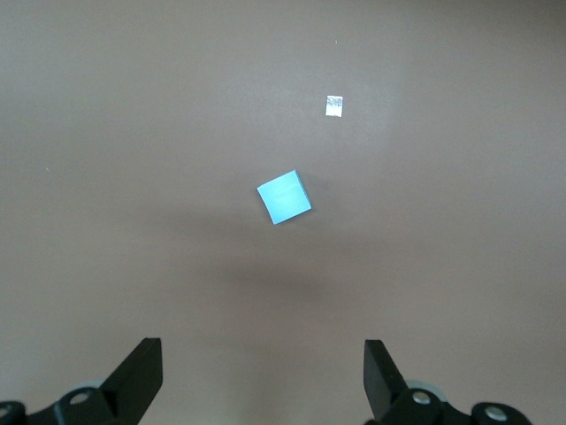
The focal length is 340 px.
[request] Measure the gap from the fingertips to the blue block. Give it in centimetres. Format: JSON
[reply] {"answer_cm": 35.2}
